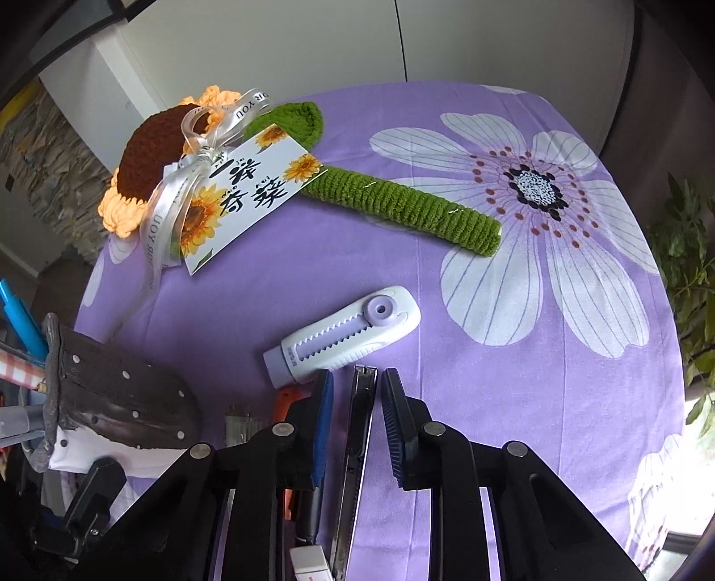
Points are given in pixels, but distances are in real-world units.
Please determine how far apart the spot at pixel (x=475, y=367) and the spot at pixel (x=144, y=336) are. Somewhere around 225 mm.
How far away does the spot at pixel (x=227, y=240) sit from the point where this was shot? Close to 152 mm.
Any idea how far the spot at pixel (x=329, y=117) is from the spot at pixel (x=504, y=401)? My estimate is 287 mm.
